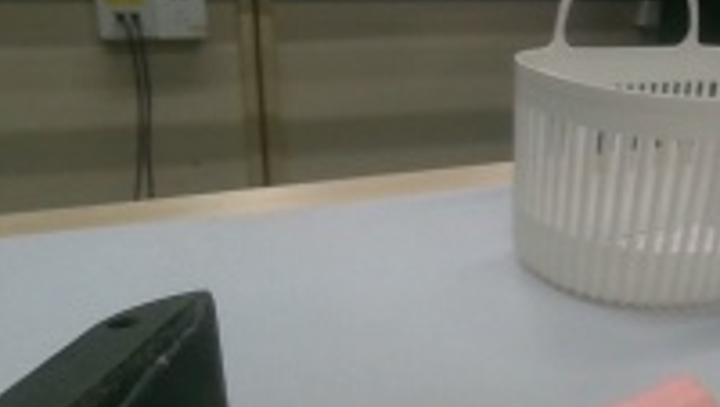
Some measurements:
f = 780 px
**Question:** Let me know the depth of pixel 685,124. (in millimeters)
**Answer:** Measured from the camera, pixel 685,124 is 301 mm away.

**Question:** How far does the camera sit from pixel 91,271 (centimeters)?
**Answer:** Pixel 91,271 lies at roughly 38.7 cm from the camera.

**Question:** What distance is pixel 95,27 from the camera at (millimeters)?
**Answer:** The distance between the lens and pixel 95,27 is 1421 mm.

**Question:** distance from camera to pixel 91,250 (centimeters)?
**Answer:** Pixel 91,250 has a depth from the camera of 41.0 cm.

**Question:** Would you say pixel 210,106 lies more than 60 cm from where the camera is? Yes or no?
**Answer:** Yes.

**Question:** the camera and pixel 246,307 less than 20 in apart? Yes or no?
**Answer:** Yes.

